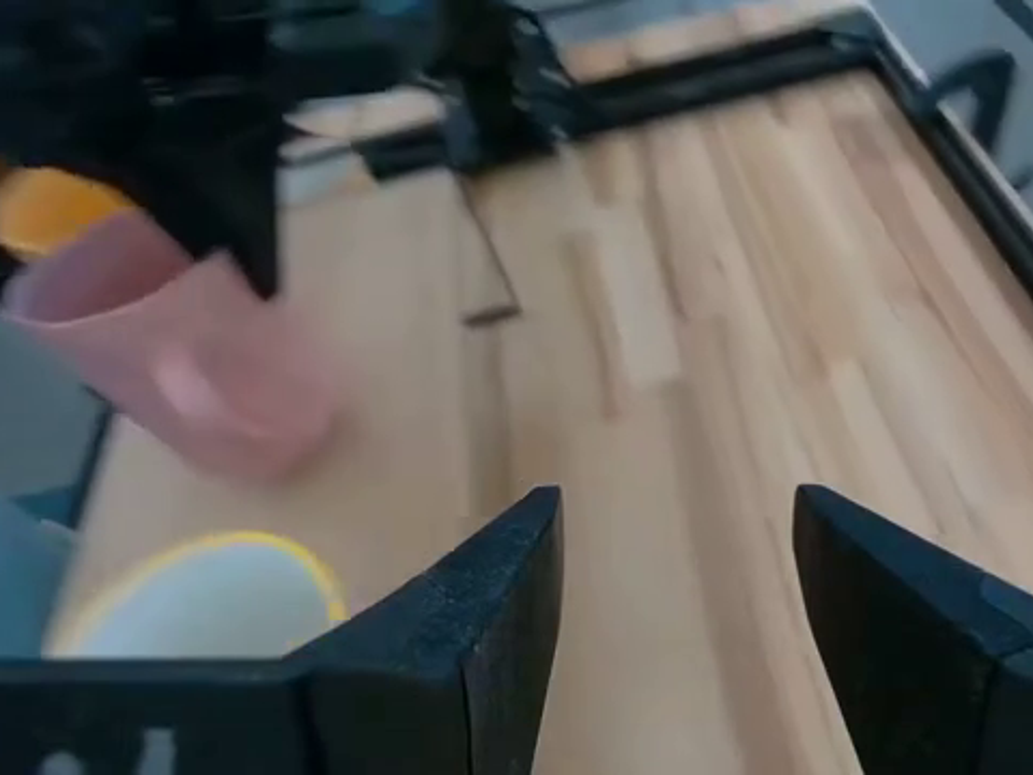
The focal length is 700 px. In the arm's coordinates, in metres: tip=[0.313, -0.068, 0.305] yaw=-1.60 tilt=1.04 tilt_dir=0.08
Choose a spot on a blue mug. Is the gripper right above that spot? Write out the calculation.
Blue mug: at (3, 550)
Spot straight below the gripper: below the picture
Gap right in the picture ≈ -0.320 m
Gap up in the picture ≈ 0.086 m
Picture right, in the arm's axes = (cos(yaw), sin(yaw)) = (cos(-1.60), sin(-1.60)) = (-0.029, -1.000)
Picture up, in the arm's axes = (-sin(yaw), cos(yaw)) = (1.000, -0.029)
Move = gap right × picture right + gap up × picture up = -0.320 × (-0.029, -1.000) + 0.086 × (1.000, -0.029) = (0.095, 0.318) m
Goal = tip + move = (0.313, -0.068) + (0.095, 0.318) = (0.408, 0.250) m
Length of the move = √(0.095² + 0.318²) = 0.332 m
Lined up (within 0.02 m)? 0.332 ≥ 0.02, so no
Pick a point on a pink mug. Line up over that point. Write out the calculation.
Pink mug: at (199, 356)
Spot straight below the gripper: below the picture
Gap right in the picture ≈ -0.176 m
Gap up in the picture ≈ 0.114 m
Picture right, in the arm's axes = (cos(yaw), sin(yaw)) = (cos(-1.60), sin(-1.60)) = (-0.029, -1.000)
Picture up, in the arm's axes = (-sin(yaw), cos(yaw)) = (1.000, -0.029)
Move = gap right × picture right + gap up × picture up = -0.176 × (-0.029, -1.000) + 0.114 × (1.000, -0.029) = (0.119, 0.173) m
Goal = tip + move = (0.313, -0.068) + (0.119, 0.173) = (0.432, 0.105) m
Length of the move = √(0.119² + 0.173²) = 0.210 m
Lined up already (within 0.02 m)? 0.210 ≥ 0.02, so no
